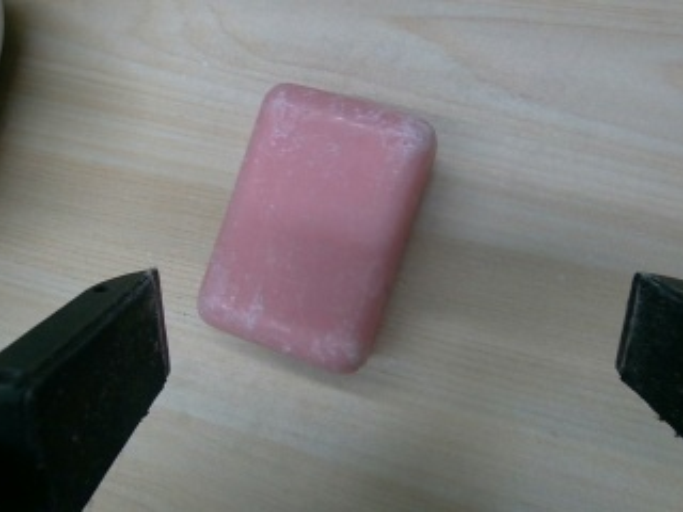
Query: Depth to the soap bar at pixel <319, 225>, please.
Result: 13.0 cm
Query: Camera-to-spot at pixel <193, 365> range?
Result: 16.6 cm
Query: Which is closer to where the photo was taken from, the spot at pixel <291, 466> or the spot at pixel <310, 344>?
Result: the spot at pixel <310, 344>
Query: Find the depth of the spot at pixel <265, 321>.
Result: 13.1 cm
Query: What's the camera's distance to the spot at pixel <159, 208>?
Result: 17.2 cm
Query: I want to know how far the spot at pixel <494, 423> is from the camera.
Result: 14.6 cm
